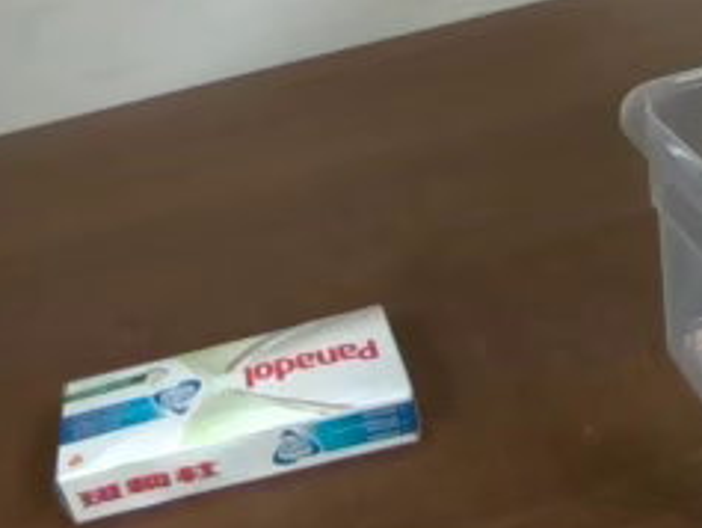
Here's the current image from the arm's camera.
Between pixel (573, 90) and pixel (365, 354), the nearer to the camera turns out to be pixel (365, 354).
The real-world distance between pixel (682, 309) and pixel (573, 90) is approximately 23.3 cm.
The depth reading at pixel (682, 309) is 32.4 cm.
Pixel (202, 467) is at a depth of 32.9 cm.
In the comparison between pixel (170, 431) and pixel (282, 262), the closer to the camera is pixel (170, 431).
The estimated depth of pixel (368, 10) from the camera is 62.4 cm.
